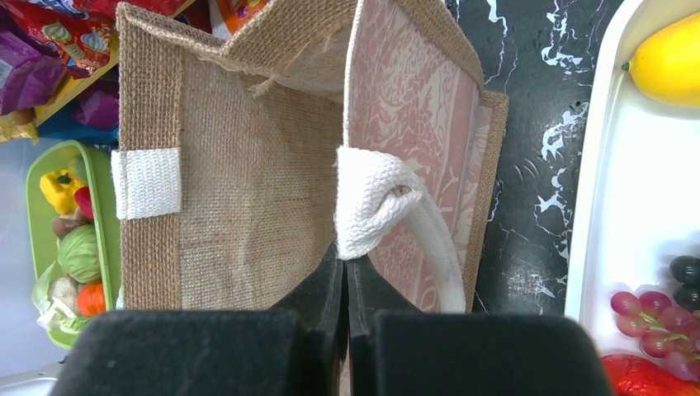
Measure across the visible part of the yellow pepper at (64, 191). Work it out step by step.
Physical size ≈ 7.8 cm
Edge pixels: (46, 173), (77, 204)
Size in the image = sqrt((77 - 46)^2 + (204 - 173)^2) = 44 px
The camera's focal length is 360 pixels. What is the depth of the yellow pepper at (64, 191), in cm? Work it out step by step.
Distance from the camera = focal length * physical size / size in the image = 360 * 7.8 / 44 = 63.8 cm
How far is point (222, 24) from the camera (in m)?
0.417
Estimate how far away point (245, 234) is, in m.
0.196
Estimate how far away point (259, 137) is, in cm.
19.6
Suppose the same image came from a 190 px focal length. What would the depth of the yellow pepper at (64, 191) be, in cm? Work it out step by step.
Distance from the camera = focal length * physical size / size in the image = 190 * 7.8 / 44 = 33.7 cm
